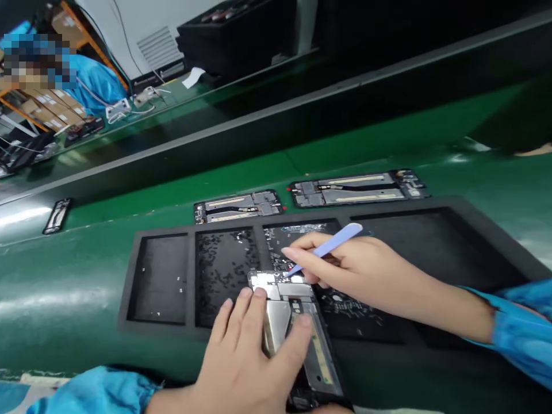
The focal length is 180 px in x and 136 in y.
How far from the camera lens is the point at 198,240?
1.043ft

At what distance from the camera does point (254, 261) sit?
308mm

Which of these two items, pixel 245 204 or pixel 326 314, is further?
pixel 245 204

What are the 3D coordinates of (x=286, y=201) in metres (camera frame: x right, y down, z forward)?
(0.017, -0.013, 0.386)

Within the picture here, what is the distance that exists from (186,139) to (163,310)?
59.3 centimetres

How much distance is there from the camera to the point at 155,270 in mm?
280

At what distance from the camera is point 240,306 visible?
0.759 ft

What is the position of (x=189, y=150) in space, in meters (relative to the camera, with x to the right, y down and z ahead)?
(-0.375, -0.356, 0.795)

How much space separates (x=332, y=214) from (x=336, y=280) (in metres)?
0.143

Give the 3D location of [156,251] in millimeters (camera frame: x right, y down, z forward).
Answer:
(-217, 118, 301)

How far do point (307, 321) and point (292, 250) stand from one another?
0.311 feet

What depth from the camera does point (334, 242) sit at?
0.224m

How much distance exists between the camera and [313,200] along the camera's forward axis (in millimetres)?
384

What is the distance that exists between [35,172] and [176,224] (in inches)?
43.67

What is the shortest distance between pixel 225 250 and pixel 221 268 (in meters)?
0.041

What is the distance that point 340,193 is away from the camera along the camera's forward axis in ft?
1.285

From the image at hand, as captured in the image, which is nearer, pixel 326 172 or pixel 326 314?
pixel 326 314

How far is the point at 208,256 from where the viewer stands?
30.4 cm

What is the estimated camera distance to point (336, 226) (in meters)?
0.340

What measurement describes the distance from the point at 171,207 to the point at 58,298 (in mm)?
370
